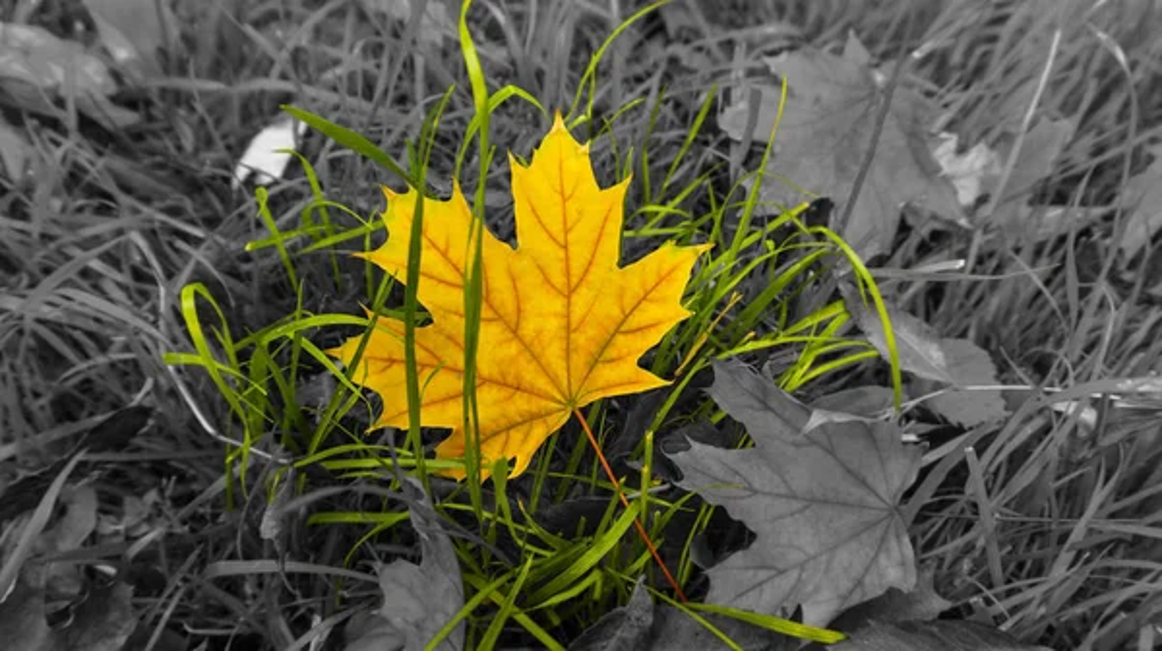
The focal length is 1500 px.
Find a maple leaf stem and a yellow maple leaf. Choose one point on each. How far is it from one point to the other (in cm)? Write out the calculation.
Maple leaf stem: pixel (626, 506), depth ≈ 54.0 cm
Yellow maple leaf: pixel (523, 309), depth ≈ 51.4 cm
Difference in the image plane ≈ 8.0 cm
Depth difference = 54.0 − 51.4 = 2.6 cm
Distance = √(difference in the image plane² + depth difference²) = √(8.0² + 2.6²) = 8.4 cm
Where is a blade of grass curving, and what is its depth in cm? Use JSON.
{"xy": [415, 295], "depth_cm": 46.6}
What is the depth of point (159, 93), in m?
0.700
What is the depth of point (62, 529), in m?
0.568
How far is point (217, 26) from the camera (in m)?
0.709
